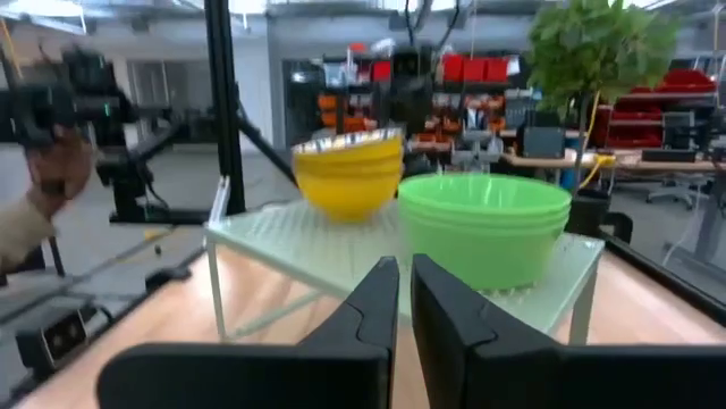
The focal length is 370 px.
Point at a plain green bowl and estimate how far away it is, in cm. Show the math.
Position in the image: (497, 259)
Endpoints: (410, 249), (549, 257)
Span in pixels = sqrt((549 - 410)^2 + (257 - 249)^2) = 139 px
Physical span ≈ 9.2 cm
Depth = focal length * physical span / span in pixels = 370 * 9.2 / 139 = 24.5 cm
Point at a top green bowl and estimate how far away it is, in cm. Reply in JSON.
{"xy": [495, 194], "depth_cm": 31.4}
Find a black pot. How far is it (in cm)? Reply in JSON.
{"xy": [591, 200], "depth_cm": 61.7}
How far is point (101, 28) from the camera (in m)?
4.046
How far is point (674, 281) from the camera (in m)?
0.509
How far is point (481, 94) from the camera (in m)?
2.189
